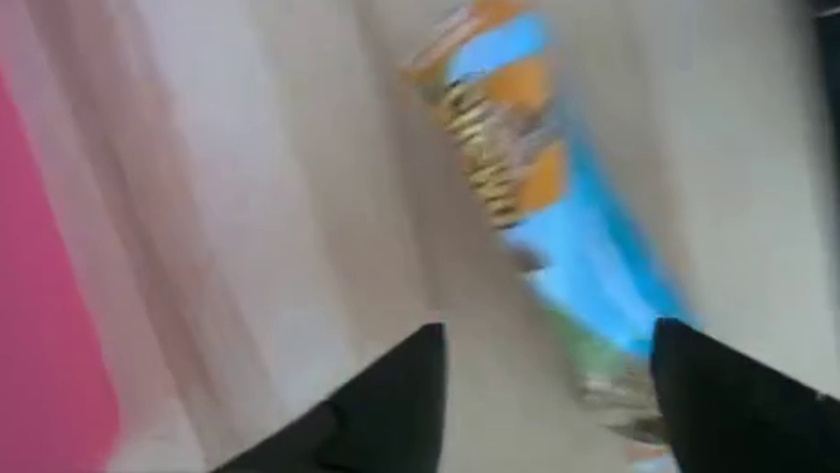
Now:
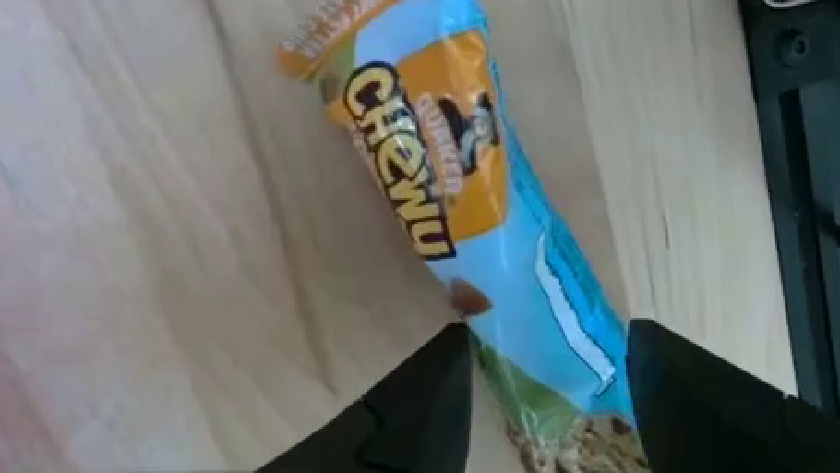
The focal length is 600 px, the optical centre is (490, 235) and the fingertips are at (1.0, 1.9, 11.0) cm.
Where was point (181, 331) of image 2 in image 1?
[340, 271]
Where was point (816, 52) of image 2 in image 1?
out of view
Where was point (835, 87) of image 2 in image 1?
out of view
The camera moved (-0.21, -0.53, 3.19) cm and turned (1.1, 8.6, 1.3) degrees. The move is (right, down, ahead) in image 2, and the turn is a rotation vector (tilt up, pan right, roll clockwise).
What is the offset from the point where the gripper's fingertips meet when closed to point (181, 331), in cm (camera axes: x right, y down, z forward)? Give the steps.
Same point in image 1: (340, 271)
Lens distortion: small
With the camera's turn undone = (340, 271) rotated by (-1.1, -8.6, -1.3) degrees = (241, 289)
Parallax in x = 241 - 181 = 60 px
Pixels from centre = 241 - 490 = -249 px
Depth = (focal length * move right - pixels from centre * move ahead) / parallax = (600 * (-0.21) - (-249) * 3.19) / 60 = (-126 - (-794.31)) / 60 = 668.31 / 60 = 11.1 cm
Right of the camera = (x - centre x) * depth / focal length = (181 - 490) * 11.1 / 600 = -5.7 cm
Down from the camera = (y - centre y) * depth / focal length = (331 - 235) * 11.1 / 600 = 1.8 cm
Offset = (right, down, depth) - fingertips = (-5.7, 1.8, 11.1) - (1.0, 1.9, 11.0) = (-6.7, -0.1, 0.1) cm
Between the fingers? no
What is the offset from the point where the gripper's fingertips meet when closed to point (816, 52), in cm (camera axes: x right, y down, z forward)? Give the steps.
Same point in image 1: out of view, so can't triangulate
Estimated depth ~ 13.8 cm
Right of the camera = (x - centre x) * depth / focal length = (816 - 490) * 13.8 / 600 = 7.5 cm
Down from the camera = (y - centre y) * depth / focal length = (52 - 235) * 13.8 / 600 = -4.2 cm
Offset = (right, down, depth) - fingertips = (7.5, -4.2, 13.8) - (1.0, 1.9, 11.0) = (6.5, -6.1, 2.8) cm
Between the fingers? no
